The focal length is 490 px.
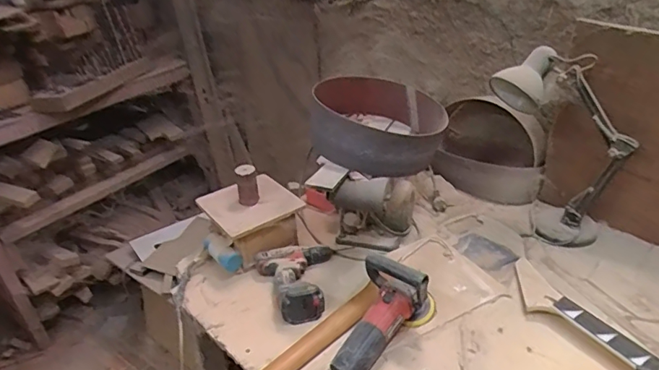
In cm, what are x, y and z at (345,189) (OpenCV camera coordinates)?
(3.1, 0.9, 97.5)

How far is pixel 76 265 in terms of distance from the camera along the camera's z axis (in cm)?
189.6

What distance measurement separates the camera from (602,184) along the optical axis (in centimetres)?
108.6

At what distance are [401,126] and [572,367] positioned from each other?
63.1 centimetres

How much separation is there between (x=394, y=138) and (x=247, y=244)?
43.1 cm

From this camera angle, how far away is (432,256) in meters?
1.163

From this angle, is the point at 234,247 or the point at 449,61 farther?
the point at 449,61

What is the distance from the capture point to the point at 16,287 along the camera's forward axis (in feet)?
5.734

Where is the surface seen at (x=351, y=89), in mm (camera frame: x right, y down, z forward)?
(53, -229, 1180)

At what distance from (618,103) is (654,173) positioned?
181mm

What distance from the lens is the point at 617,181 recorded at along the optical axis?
111.8 centimetres

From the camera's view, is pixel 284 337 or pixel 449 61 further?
pixel 449 61

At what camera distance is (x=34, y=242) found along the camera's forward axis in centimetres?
177.7

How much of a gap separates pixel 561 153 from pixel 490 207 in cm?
22.0

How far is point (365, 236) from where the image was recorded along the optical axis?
3.964 ft

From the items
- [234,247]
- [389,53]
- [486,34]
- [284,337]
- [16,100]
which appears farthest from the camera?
[16,100]

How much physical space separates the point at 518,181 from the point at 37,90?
1.693 meters

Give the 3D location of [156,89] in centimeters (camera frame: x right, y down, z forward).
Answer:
(-66.2, -36.3, 187.1)

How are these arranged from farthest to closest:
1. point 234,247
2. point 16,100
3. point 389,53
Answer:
point 16,100 > point 389,53 > point 234,247

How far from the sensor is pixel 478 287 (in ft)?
3.467

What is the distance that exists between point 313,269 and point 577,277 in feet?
1.922

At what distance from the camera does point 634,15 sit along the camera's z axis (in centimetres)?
109.1
